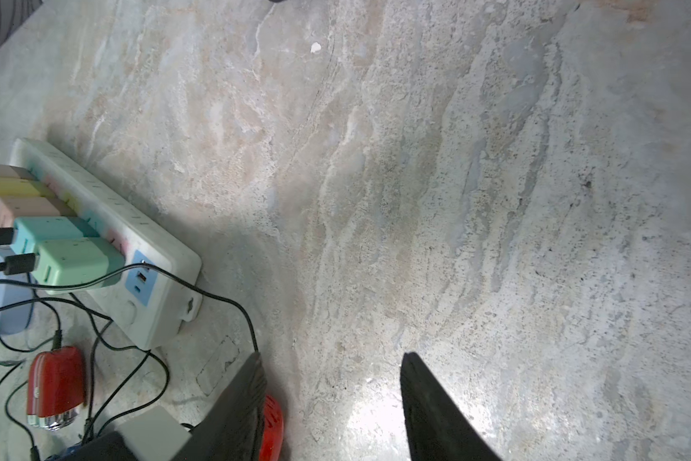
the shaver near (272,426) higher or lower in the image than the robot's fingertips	lower
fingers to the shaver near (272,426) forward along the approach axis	4.8 centimeters
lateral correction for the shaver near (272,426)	left by 3.9 centimeters
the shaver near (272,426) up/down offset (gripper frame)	down by 12.3 centimeters
